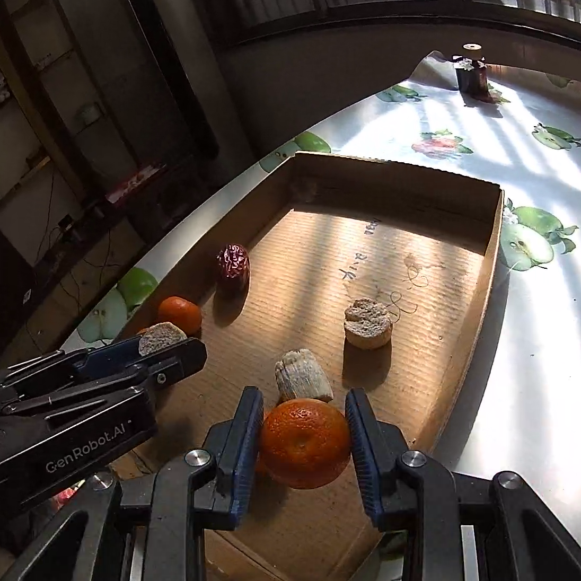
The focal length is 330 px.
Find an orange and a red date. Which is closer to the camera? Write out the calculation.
Orange: at (304, 439), depth ~ 9.8 cm
Red date: at (233, 262), depth ~ 23.8 cm
Compare the depths: 9.8 < 23.8
Closer to the camera: orange
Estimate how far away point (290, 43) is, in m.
1.20
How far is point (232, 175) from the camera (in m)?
1.82
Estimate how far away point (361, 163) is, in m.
0.26
